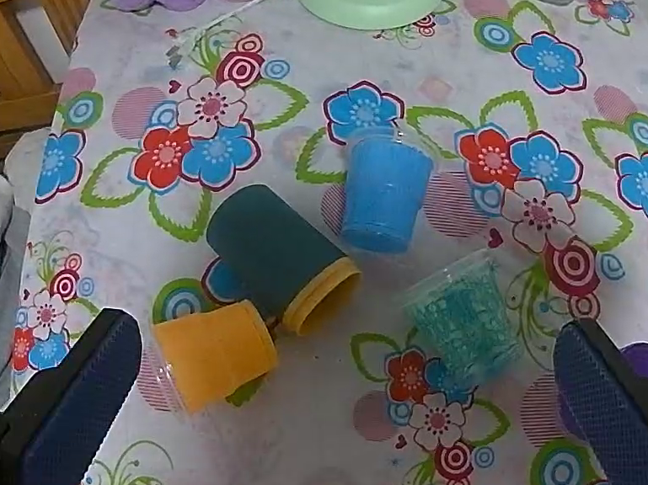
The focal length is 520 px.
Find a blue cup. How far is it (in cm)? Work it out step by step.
Location: (388, 163)
Endpoints: (346, 185), (425, 190)
Size in the image = √((425 − 346)² + (190 − 185)²) = 79 px
True size ≈ 6.0 cm
Depth = focal length × true size ÷ size in the image = 520 × 6.0 ÷ 79 = 39.5 cm
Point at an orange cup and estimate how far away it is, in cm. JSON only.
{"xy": [219, 350], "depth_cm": 31.3}
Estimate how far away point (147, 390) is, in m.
0.35
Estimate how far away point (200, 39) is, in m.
0.54
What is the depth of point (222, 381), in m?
0.31
